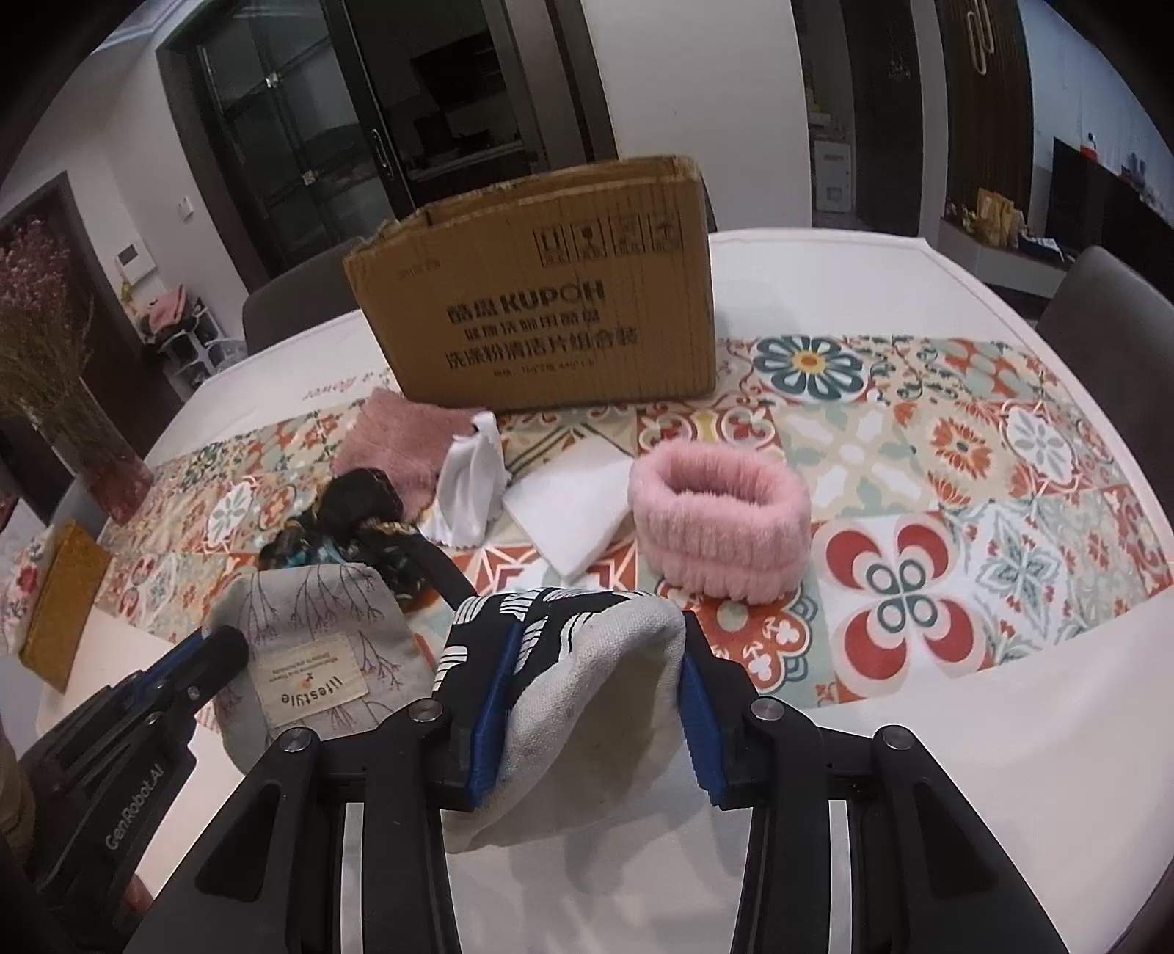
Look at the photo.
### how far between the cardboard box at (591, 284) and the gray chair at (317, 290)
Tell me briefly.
0.708 metres or so.

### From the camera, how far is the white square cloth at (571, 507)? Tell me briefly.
It's about 0.254 metres away.

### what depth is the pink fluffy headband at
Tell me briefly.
About 0.179 metres.

